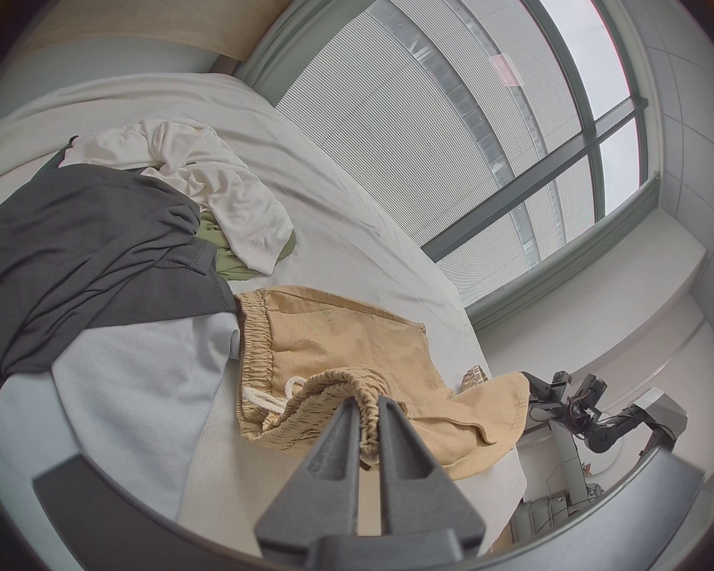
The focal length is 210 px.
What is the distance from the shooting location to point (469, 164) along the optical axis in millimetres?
1104

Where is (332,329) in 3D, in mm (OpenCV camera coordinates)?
(-35, 62, 293)

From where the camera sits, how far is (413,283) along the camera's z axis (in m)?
0.75

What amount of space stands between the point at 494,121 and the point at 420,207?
0.73 meters

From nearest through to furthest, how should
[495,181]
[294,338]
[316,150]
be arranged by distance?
[294,338], [316,150], [495,181]

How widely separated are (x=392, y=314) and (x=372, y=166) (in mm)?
991

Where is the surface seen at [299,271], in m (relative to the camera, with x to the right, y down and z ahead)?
(-0.095, -0.024, 0.341)

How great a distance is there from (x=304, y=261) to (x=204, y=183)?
7.87 inches

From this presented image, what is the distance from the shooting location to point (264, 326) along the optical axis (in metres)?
0.20

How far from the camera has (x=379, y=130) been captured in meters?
0.98

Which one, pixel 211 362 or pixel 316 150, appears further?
pixel 316 150

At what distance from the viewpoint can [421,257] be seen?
3.836 feet

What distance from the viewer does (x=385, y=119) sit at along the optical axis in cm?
93.9

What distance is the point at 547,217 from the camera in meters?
1.21

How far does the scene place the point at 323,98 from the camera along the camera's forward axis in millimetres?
850

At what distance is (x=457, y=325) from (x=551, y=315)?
1.41m

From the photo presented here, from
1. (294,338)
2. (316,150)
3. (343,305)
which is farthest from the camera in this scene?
(316,150)

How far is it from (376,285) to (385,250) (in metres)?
0.23

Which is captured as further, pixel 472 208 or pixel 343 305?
pixel 472 208

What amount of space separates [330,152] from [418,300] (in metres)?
0.94

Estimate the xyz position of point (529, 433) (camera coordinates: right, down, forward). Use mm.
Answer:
(1772, 1527, 1466)

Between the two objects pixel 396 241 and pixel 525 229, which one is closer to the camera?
pixel 396 241

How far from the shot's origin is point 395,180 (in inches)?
46.23
